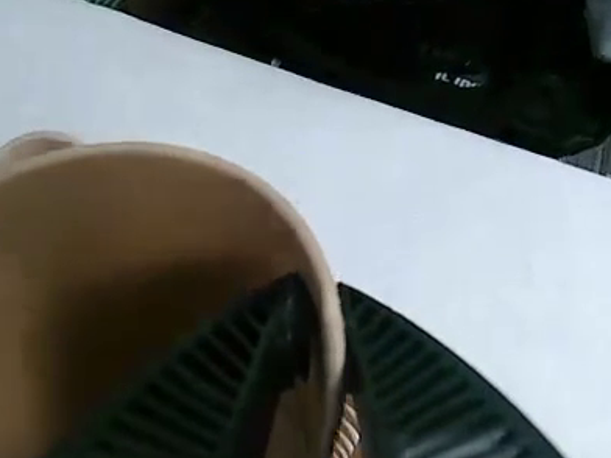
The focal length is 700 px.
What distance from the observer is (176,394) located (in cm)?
10.1

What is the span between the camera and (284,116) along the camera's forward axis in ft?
1.476

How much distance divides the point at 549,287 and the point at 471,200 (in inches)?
2.65

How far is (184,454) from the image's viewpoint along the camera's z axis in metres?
0.092

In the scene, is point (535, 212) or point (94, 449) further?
point (535, 212)

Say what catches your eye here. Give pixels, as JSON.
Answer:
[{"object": "brown paper cup", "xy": [52, 298]}]

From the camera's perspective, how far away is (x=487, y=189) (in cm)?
41.0

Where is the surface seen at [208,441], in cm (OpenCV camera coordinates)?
(-1.2, 2.8, 9.4)

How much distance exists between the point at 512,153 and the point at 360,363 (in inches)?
13.36

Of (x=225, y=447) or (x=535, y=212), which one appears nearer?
(x=225, y=447)

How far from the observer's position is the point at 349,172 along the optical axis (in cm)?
42.2

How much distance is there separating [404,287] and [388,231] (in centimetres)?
3.6

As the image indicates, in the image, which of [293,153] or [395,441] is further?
[293,153]

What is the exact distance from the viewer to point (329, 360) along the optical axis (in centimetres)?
12.5

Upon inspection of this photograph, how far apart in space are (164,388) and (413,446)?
3.6cm

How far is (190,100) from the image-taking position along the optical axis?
1.502 ft

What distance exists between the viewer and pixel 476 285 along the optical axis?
37.7 centimetres

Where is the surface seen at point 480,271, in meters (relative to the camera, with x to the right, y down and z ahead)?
(0.097, 0.024, 0.382)
